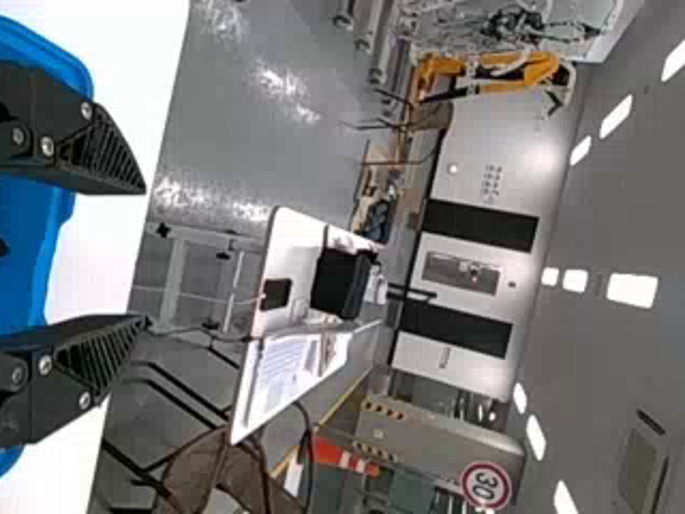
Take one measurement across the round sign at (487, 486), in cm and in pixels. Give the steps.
Actual size ≈ 43.5 cm
Edge pixels: (461, 486), (510, 486)
Size in the image = 510 - 461 = 49 px
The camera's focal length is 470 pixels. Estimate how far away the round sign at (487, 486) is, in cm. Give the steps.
Depth = focal length · actual size / size in the image = 470 · 43.5 / 49 = 417.2 cm
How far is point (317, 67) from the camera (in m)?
2.945
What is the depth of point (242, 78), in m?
2.160
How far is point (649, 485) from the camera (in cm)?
321.5
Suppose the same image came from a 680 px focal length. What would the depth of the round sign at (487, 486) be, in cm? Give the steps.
Depth = focal length · actual size / size in the image = 680 · 43.5 / 49 = 603.7 cm
